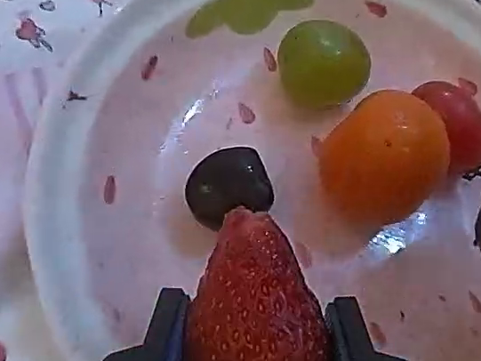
The white plate seen at (x=74, y=99), when compared with the orange kumquat in the photo, sits on the left.
To reach the white plate seen at (x=74, y=99), the cherry tomato seen at (x=457, y=130) would have to move horizontally in the image, toward the left.
Which way the dark grape seen at (x=228, y=185) moves to reach the orange kumquat, left or right in the image: right.
For the orange kumquat to get to the red strawberry seen at (x=257, y=323), it must be dragged across the image to the left.
In this photo, the way the green grape seen at (x=322, y=62) must go, left or right, to reach the dark grape seen at (x=228, y=185) is left.
Pushing the green grape seen at (x=322, y=62) to the red strawberry seen at (x=257, y=323) moves it, in depth from the camera, closer
the on-screen vertical direction for getting the white plate seen at (x=74, y=99) to the red strawberry seen at (x=257, y=323) is down
